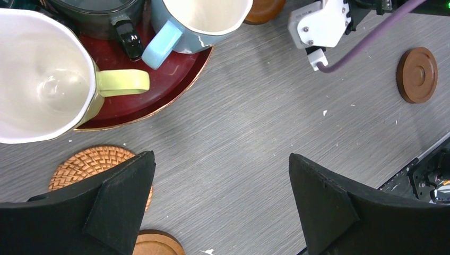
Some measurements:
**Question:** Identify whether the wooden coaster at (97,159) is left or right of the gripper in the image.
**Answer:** I'd say left.

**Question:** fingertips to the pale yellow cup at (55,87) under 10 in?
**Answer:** yes

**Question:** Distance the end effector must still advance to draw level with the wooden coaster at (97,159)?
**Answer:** That'd be 5.8 cm.

